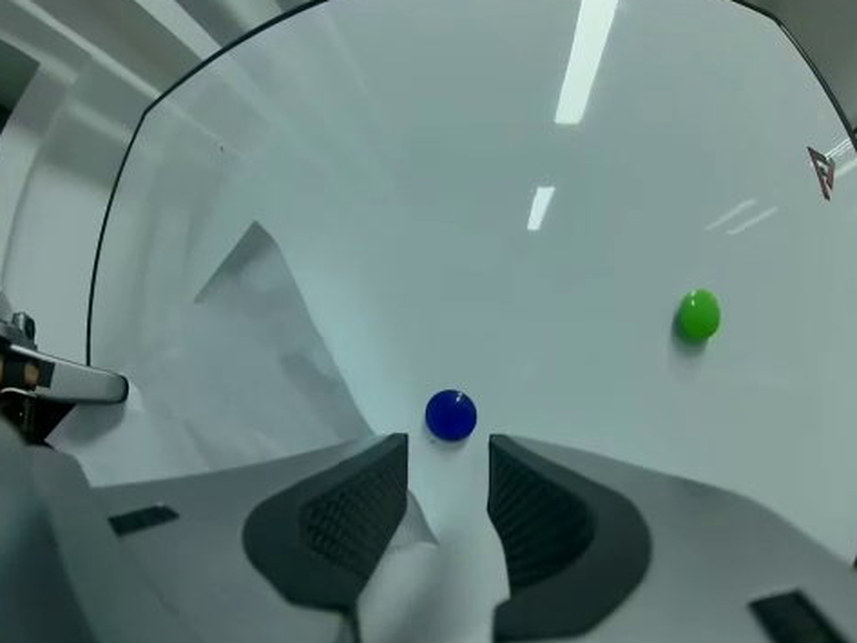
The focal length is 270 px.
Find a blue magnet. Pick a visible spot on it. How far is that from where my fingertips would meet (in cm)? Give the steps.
Where the fingertips would meet: pixel (426, 426), depth ≈ 10.7 cm
Blue magnet: pixel (450, 415), depth ≈ 15.0 cm
Forward = object depth − fingertip depth = 15.0 − 10.7 = 4.3 cm
Right of the fingertips ≈ 1.1 cm
Down from the fingertips ≈ 1.5 cm
Distance = √(forward² + right² + down²) = √(4.3² + 1.1² + 1.5²) = 4.7 cm
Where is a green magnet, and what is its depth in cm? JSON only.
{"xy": [696, 314], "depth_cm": 13.0}
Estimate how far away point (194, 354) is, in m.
0.198
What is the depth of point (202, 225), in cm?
22.0
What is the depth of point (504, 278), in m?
0.159
